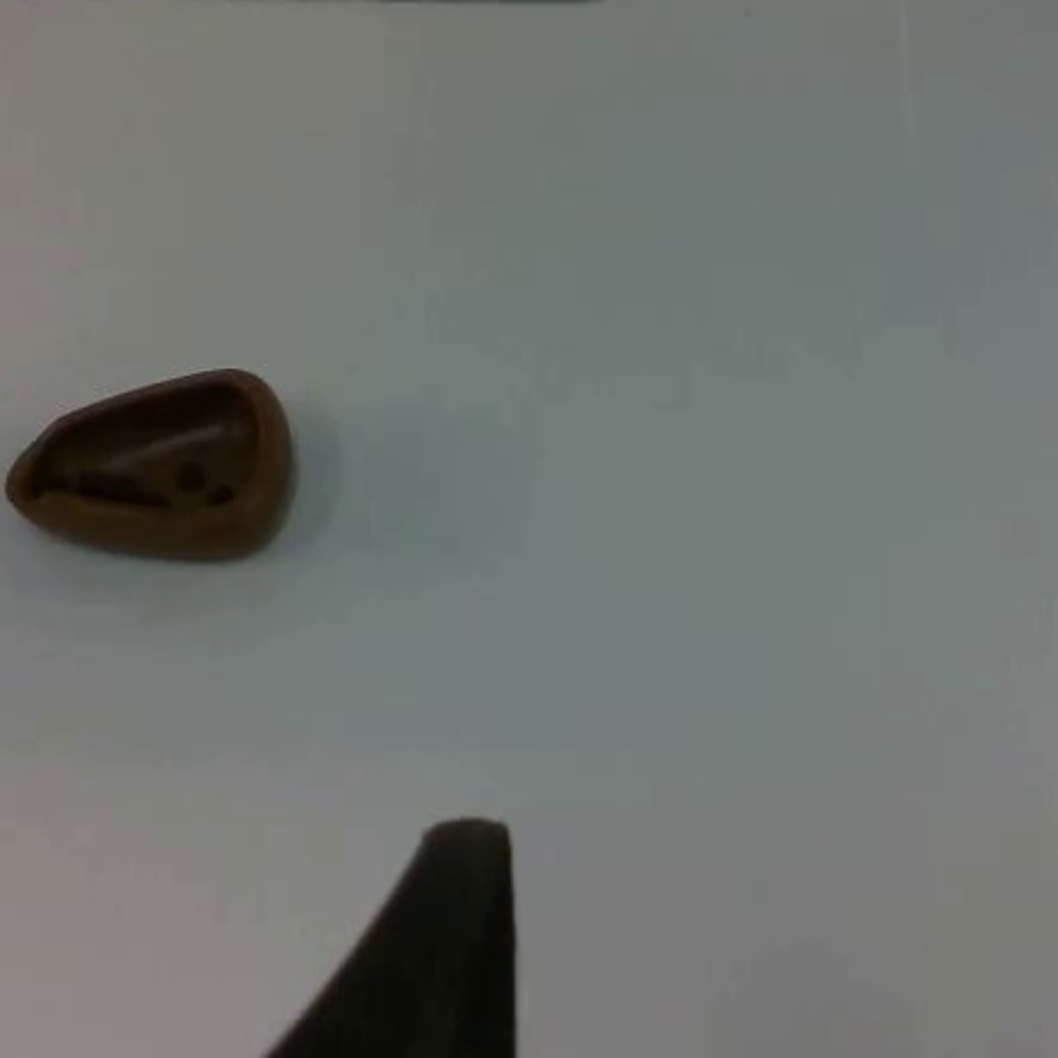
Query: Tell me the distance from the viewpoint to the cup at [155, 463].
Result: ~508 millimetres.
